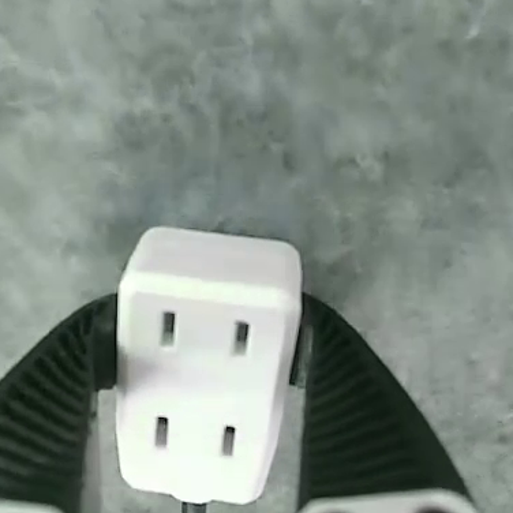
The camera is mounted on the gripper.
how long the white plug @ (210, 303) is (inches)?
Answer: 2.1 inches
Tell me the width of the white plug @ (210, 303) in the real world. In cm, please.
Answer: 3.1 centimetres
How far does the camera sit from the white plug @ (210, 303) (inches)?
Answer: 4.1 inches
